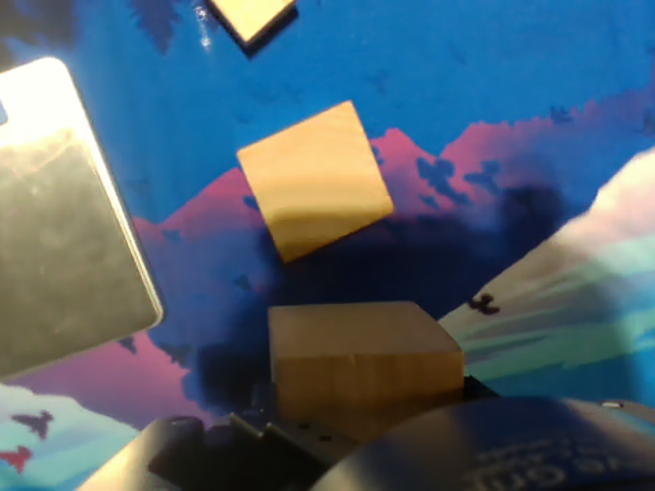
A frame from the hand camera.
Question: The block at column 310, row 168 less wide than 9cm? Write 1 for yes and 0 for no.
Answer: 1

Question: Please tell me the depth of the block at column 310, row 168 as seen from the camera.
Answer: approx. 23.8cm

